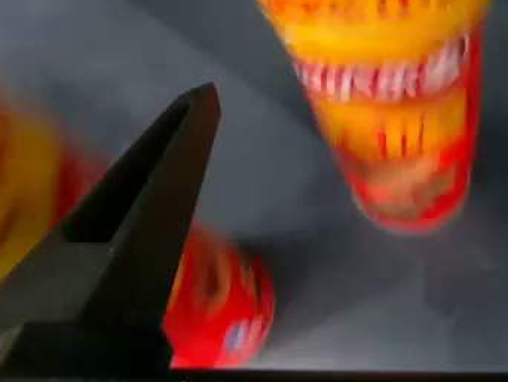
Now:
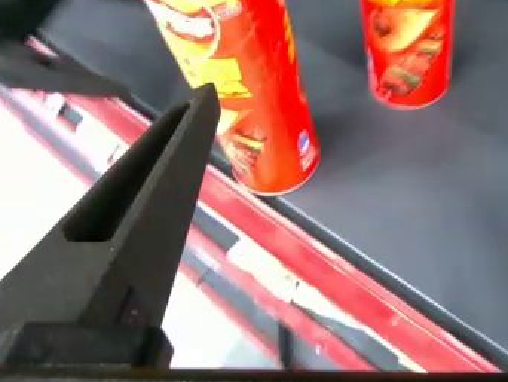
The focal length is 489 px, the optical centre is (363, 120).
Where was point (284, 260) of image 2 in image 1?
out of view
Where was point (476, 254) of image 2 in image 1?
out of view
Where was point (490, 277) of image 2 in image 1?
out of view
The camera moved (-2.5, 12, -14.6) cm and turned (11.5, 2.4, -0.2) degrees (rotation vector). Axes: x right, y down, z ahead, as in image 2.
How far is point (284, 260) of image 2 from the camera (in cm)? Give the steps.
Match in image 1: out of view, so can't triangulate
Depth ≈ 34.6 cm
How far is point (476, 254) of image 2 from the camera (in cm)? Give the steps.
Match in image 1: out of view, so can't triangulate
Depth ≈ 30.6 cm
